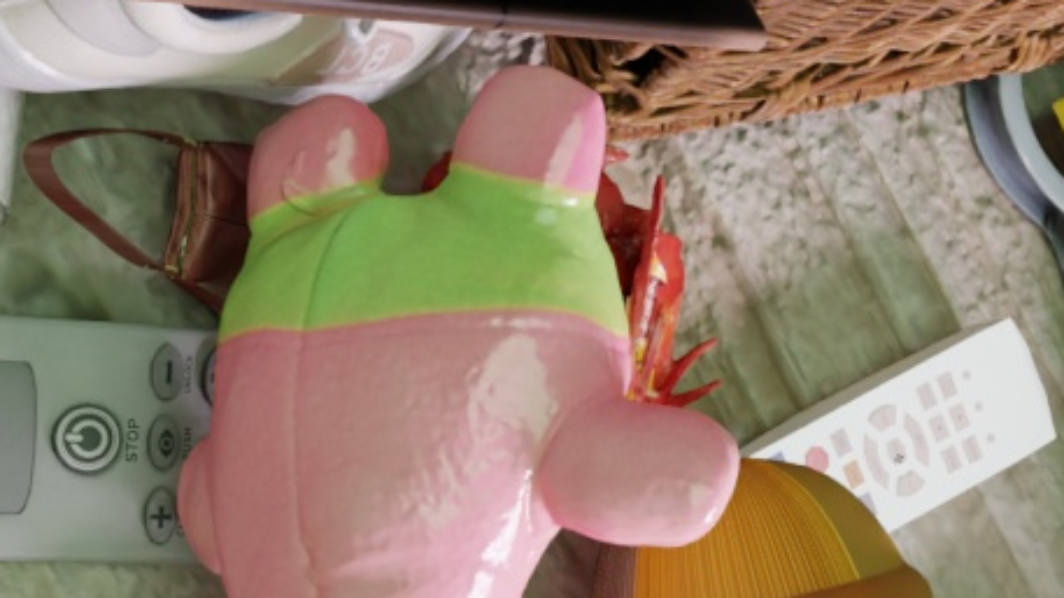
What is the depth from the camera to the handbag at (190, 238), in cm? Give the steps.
Edges: (23, 147), (237, 274)
Physical size across the line of sight: about 7.4 cm
Apparent size = sqrt((237 - 23)^2 + (274 - 147)^2) = 249 px
Focal length: about 2140 px
Distance = focal length * physical size / apparent size = 2140 * 7.4 / 249 = 63.6 cm
